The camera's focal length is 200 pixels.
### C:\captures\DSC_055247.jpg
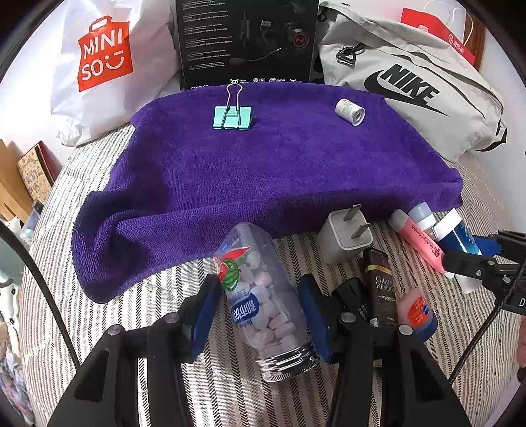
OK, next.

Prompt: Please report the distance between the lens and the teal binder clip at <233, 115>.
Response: about 7.7 inches

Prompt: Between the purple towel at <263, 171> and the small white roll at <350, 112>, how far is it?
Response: about 6.0 inches

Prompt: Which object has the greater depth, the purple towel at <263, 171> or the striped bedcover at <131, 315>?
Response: the purple towel

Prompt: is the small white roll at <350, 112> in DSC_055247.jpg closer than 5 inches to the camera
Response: no

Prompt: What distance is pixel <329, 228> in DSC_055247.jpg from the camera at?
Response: about 4.6 inches

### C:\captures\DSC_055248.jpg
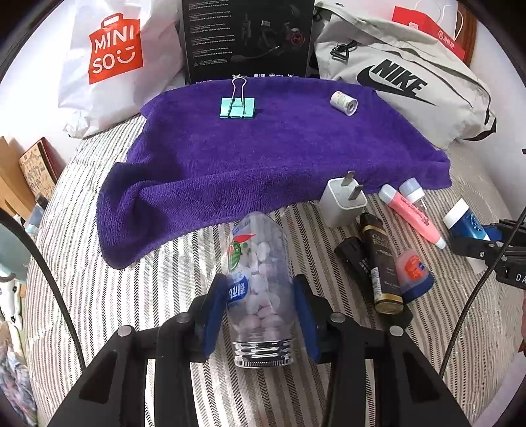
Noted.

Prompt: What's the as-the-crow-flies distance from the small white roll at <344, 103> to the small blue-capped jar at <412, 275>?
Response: about 9.3 inches

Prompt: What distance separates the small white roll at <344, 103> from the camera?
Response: about 8.8 inches

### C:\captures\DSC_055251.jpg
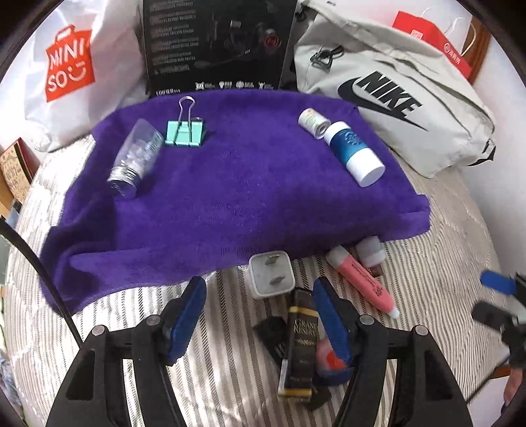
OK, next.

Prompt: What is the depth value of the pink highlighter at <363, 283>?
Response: about 5.5 inches

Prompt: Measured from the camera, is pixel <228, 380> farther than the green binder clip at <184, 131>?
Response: no

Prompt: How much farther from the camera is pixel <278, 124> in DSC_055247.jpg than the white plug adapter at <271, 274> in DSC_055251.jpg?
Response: 3.5 inches

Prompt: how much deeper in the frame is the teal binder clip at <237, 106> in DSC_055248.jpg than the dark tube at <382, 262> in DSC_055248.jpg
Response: about 4.0 inches

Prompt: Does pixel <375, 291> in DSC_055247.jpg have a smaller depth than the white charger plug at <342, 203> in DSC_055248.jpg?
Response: yes

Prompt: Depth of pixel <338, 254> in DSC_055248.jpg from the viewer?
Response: about 5.3 inches

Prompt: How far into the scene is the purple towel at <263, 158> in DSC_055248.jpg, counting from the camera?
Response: about 7.1 inches

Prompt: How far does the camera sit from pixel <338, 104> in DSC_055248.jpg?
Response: about 9.2 inches

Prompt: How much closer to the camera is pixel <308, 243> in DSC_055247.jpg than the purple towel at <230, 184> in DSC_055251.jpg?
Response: 1.5 inches

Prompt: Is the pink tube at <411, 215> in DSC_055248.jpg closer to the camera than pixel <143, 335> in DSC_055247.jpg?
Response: no

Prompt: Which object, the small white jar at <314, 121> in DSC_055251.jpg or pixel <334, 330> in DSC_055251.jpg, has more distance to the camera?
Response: the small white jar at <314, 121> in DSC_055251.jpg

